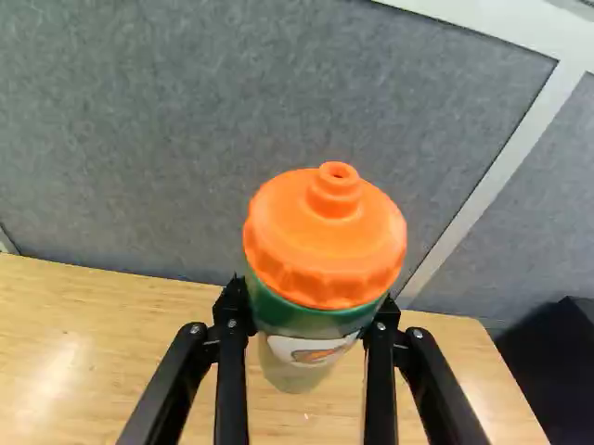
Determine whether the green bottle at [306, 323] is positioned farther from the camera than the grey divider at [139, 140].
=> nope
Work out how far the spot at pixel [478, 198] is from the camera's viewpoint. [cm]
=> 35.3 centimeters
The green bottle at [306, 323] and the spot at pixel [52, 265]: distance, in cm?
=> 60.2 centimeters
